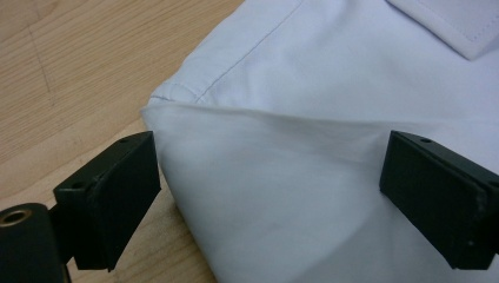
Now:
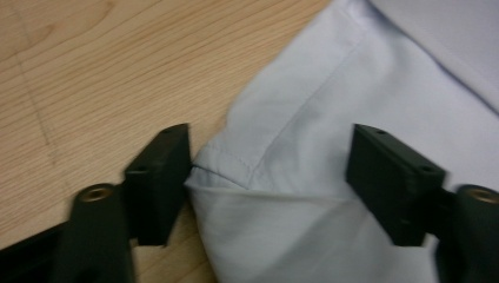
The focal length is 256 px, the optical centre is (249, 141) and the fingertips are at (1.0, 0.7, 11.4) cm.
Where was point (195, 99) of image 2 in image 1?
[167, 50]
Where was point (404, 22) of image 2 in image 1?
out of view
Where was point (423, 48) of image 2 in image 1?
out of view
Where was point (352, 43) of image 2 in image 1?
out of view
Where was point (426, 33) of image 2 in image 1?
out of view
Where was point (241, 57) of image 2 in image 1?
[208, 13]
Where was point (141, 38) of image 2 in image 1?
[126, 5]
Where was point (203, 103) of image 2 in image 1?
[172, 52]
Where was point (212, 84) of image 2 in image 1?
[182, 37]
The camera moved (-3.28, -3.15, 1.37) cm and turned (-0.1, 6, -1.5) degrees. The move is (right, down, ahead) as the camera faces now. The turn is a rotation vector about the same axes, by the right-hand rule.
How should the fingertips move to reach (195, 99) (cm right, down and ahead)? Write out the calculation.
In image 1: (167, 50)
Lens distortion: small
Without the rotation = (167, 50) rotated by (0.1, -6, 1.5) degrees = (139, 43)
Disparity in x = 139 - 195 = -56 px
Pixels from centre = 139 - 249 = -110 px
Depth = (focal length × move right - pixels from centre × move ahead) / disparity = (256 × (-3.28) - (-110) × 1.37) / (-56) = (-839.68 - (-150.7)) / (-56) = -688.98 / (-56) = 12.3 cm
Right of the camera = (x - centre x) × depth / focal length = (195 - 249) × 12.3 / 256 = -2.6 cm
Down from the camera = (y - centre y) × depth / focal length = (99 - 141) × 12.3 / 256 = -2.0 cm
From the fingertips = (right, down, depth) - fingertips = (-2.6, -2.0, 12.3) - (1.0, 0.7, 11.4) = (-3.6, -2.7, 0.9) cm
If I closed now, would that point be between the fingertips? no
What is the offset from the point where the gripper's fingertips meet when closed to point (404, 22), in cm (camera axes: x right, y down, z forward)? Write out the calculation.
In image 1: out of view, so can't triangulate
Depth by eye ≈ 12.1 cm
Right of the camera = (x - centre x) × depth / focal length = (404 - 249) × 12.1 / 256 = 7.3 cm
Down from the camera = (y - centre y) × depth / focal length = (22 - 141) × 12.1 / 256 = -5.6 cm
From the fingertips = (right, down, depth) - fingertips = (7.3, -5.6, 12.1) - (1.0, 0.7, 11.4) = (6.3, -6.3, 0.7) cm
If I closed now, would that point be between the fingertips? no
